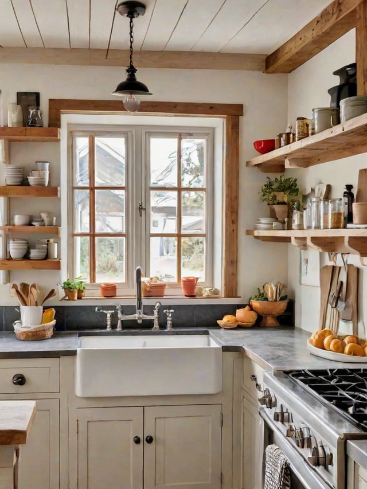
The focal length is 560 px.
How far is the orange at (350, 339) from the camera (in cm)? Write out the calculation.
Opposite edges: (343, 340), (357, 338)
Physical size ≈ 6.9 cm
Apparent size = √((357 − 343)² + (340 − 338)²) = 14 px
Distance = focal length × physical size ÷ apparent size = 560 × 6.9 ÷ 14 = 276.0 cm
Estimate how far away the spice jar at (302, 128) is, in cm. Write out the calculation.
Opposite edges: (301, 116), (301, 139)
Physical size ≈ 11.2 cm
Apparent size = 139 − 116 = 23 px
Distance = focal length × physical size ÷ apparent size = 560 × 11.2 ÷ 23 = 272.7 cm
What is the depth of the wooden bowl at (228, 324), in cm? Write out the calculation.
Opposite edges: (216, 323), (237, 326)
Physical size ≈ 13.3 cm
Apparent size = √((237 − 216)² + (326 − 323)²) = 21 px
Distance = focal length × physical size ÷ apparent size = 560 × 13.3 ÷ 21 = 354.7 cm
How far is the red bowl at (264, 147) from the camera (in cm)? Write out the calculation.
Opposite edges: (253, 147), (275, 145)
Physical size ≈ 13.3 cm
Apparent size = √((275 − 253)² + (147 − 145)²) = 22 px
Distance = focal length × physical size ÷ apparent size = 560 × 13.3 ÷ 22 = 338.5 cm
